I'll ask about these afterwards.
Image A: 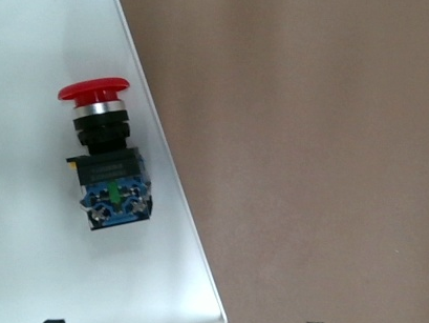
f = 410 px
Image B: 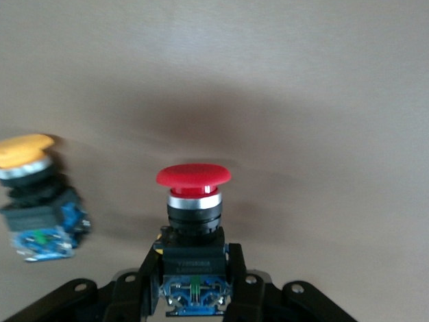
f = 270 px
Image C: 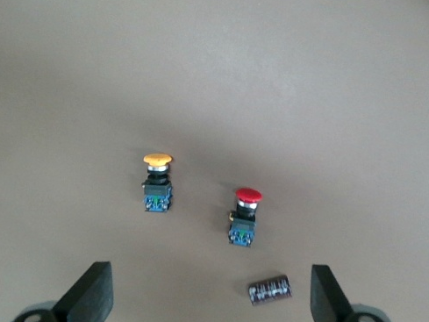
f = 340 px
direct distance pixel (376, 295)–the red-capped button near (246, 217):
241 millimetres.
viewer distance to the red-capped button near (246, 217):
486 millimetres.
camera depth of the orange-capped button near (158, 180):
486 millimetres.
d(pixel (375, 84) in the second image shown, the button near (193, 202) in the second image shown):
135 millimetres.
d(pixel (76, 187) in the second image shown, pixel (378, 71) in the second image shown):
214 millimetres.
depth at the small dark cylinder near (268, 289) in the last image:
507 millimetres.
